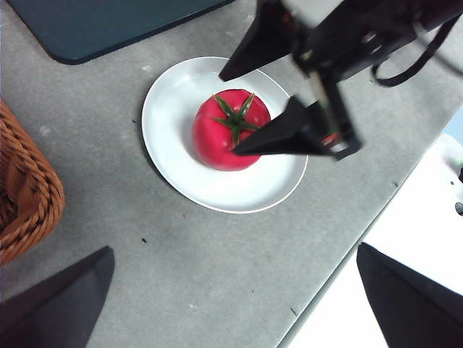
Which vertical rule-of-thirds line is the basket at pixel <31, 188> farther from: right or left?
Right.

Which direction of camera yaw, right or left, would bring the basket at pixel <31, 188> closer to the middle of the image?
Left.

